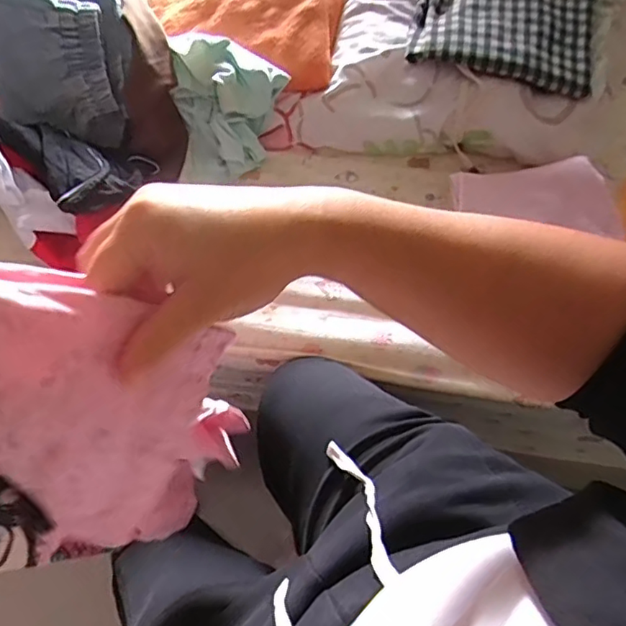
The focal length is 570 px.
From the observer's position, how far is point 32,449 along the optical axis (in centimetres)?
25.2

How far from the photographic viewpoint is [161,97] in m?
0.707

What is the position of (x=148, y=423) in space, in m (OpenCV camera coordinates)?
(-0.085, 0.057, 0.293)

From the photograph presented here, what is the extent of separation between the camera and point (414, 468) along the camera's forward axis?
0.468 m

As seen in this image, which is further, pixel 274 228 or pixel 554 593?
pixel 274 228

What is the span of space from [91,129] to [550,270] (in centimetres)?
62.3

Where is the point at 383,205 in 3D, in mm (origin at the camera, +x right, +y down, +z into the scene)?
(35, -53, 282)

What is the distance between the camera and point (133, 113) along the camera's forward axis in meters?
0.710

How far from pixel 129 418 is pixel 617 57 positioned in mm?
825

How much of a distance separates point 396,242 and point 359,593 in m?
0.237

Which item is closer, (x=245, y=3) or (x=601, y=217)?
(x=601, y=217)

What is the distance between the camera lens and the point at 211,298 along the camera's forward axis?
27.1cm

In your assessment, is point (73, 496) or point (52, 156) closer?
point (73, 496)

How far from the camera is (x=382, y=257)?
279 millimetres

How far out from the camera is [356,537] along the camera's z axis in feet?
1.388

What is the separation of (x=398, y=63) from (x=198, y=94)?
0.258m

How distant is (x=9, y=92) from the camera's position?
28.49 inches

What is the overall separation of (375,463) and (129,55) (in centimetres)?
56.3

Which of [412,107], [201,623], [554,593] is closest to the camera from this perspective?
[554,593]

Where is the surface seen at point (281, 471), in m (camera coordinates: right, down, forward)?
(-0.032, 0.164, 0.585)

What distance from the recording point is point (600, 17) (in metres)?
0.723

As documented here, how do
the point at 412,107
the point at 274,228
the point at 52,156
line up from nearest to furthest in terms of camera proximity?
the point at 274,228 < the point at 52,156 < the point at 412,107

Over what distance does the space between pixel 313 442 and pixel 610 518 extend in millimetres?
324
